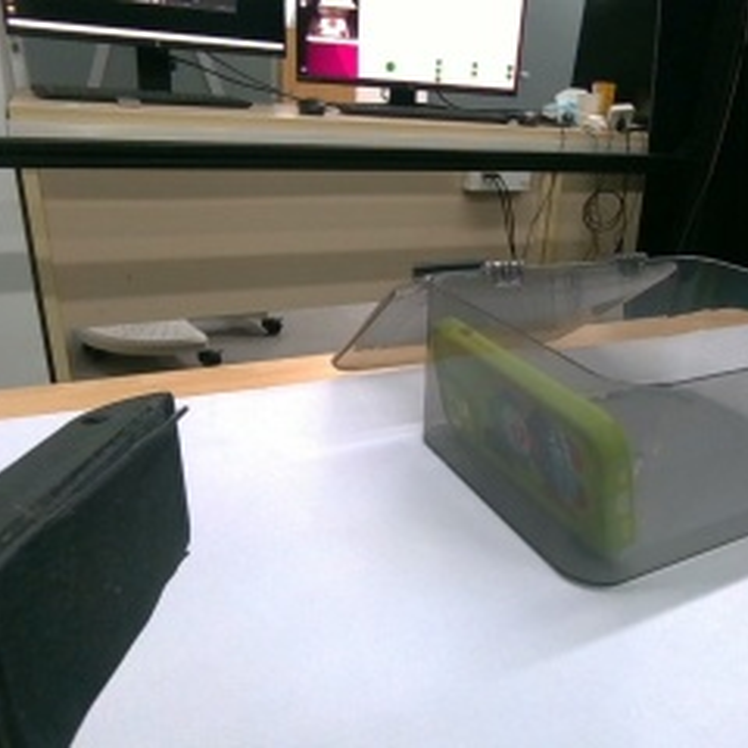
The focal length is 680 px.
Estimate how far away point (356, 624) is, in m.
0.262
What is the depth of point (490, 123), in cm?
171.1
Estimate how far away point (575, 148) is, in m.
1.690
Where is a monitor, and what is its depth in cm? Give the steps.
Location: (400, 45)
Endpoints: (297, 52), (518, 52)
Size in the image = 518 − 297 = 221 px
Physical size ≈ 59.3 cm
Depth = focal length × physical size / size in the image = 680 × 59.3 / 221 = 182.5 cm
